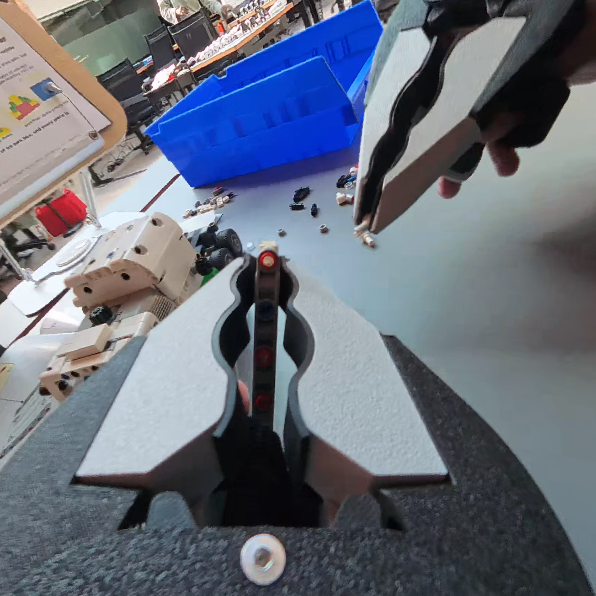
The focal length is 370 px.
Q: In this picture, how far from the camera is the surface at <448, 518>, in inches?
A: about 2.3 in
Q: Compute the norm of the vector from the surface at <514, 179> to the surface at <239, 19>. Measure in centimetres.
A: about 431.7 cm
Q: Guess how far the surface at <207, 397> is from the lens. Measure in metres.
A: about 0.077 m
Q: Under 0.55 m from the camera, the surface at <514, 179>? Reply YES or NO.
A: YES
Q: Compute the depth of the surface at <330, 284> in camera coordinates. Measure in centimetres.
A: about 27.9 cm
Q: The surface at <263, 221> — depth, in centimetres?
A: about 39.6 cm
